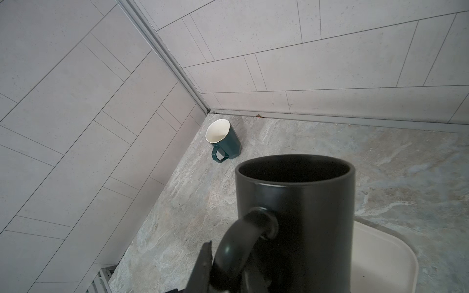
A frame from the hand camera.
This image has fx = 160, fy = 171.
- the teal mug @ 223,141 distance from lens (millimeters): 469
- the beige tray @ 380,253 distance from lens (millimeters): 288
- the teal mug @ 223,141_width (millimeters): 82
